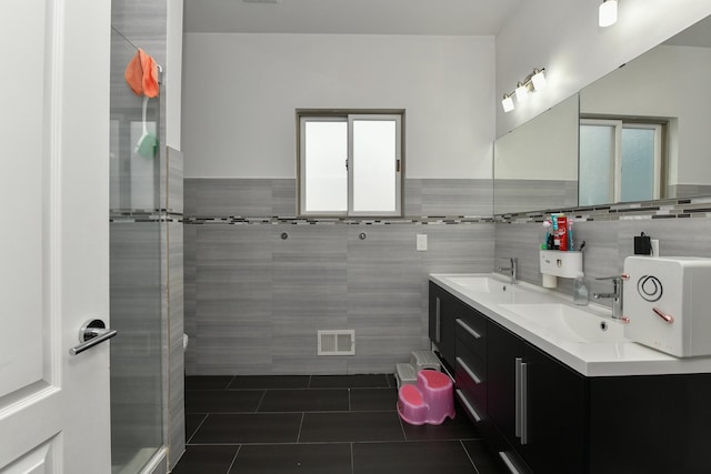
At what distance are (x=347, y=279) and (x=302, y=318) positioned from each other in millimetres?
476

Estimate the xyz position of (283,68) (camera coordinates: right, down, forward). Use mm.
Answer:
(-571, -1346, 2777)

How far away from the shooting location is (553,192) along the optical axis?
6.67 feet

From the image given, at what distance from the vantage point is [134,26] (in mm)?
1703

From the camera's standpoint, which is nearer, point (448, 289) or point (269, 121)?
point (448, 289)

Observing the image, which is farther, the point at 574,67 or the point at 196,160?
the point at 196,160

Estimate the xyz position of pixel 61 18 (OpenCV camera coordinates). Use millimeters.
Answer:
(-617, -460, 732)

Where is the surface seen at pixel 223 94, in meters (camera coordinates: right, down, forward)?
(-1.05, -1.13, 2.77)

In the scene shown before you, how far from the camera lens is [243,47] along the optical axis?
2758mm

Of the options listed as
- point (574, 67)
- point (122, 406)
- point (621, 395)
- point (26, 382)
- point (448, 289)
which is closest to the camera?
point (26, 382)

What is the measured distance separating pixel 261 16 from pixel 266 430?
111 inches

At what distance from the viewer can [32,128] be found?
2.22 feet

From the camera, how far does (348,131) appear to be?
9.36 ft

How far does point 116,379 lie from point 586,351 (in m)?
1.74

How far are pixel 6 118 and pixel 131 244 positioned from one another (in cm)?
99

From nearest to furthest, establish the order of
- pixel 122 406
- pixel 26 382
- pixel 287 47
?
pixel 26 382
pixel 122 406
pixel 287 47

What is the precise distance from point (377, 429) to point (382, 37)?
2829 millimetres

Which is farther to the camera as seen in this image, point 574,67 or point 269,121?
point 269,121

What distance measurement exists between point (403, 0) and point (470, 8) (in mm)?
495

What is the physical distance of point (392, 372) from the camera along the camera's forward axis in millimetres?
2818

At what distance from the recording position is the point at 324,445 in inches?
75.8

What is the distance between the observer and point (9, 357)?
2.08 ft

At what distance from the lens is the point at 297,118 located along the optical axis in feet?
9.25
